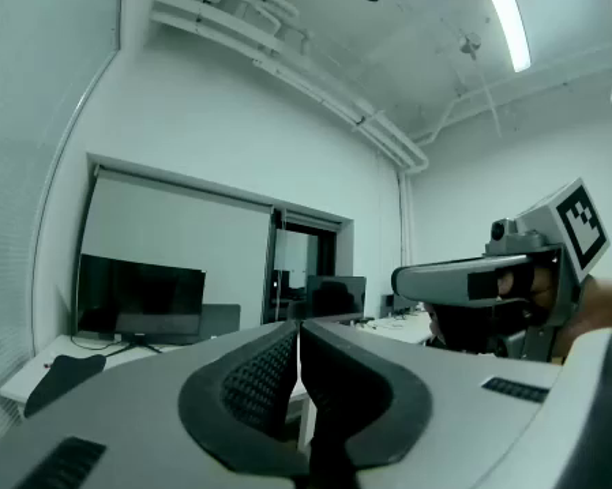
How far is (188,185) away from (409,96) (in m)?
3.05

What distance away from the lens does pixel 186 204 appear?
136.2 cm

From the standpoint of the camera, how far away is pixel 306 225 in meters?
2.10

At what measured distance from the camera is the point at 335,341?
8.7cm

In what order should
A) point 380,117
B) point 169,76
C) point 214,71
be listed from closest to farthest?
1. point 169,76
2. point 214,71
3. point 380,117

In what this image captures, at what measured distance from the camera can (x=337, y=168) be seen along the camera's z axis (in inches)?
84.93

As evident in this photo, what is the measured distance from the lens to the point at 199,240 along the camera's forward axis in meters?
1.42

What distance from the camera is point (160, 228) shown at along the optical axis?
124.8cm

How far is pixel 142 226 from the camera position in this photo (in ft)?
3.86

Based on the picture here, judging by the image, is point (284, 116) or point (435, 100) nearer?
point (284, 116)

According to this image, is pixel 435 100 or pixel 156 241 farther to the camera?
pixel 435 100

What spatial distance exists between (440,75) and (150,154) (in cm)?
336.2

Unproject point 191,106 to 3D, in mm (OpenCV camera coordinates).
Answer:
(-875, -1042, 1235)

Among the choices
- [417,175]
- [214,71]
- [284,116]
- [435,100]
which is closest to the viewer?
[214,71]

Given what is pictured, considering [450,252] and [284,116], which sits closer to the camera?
[284,116]

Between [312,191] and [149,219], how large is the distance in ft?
4.59

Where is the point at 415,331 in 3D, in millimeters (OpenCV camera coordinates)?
(990, 807, 1714)

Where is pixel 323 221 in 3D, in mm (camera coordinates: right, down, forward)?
(194, -251, 2217)

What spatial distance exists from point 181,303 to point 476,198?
3.45m

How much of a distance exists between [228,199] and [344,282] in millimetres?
1192

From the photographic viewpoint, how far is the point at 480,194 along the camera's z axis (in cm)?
229.8

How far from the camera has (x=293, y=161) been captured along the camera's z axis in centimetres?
179.2

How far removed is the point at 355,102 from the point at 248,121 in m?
1.11
